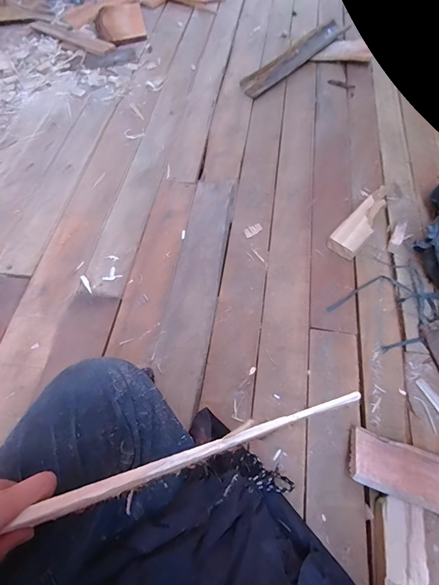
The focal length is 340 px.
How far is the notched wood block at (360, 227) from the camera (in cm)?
72.6
